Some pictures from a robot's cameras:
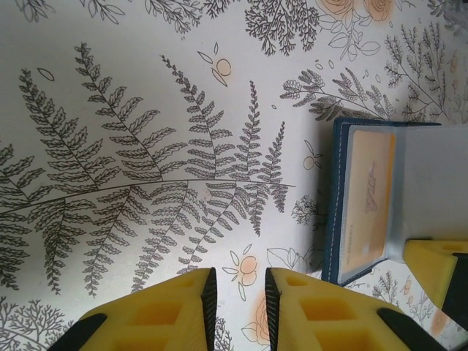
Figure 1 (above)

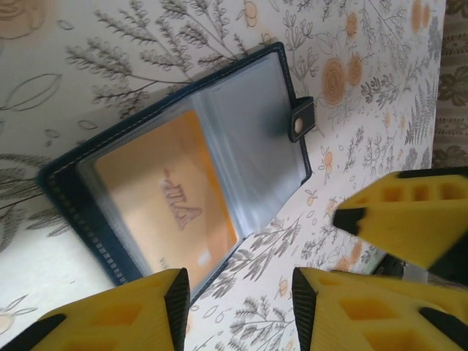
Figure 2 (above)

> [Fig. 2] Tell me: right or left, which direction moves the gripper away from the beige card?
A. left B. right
B.
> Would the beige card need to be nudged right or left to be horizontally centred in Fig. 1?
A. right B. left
B.
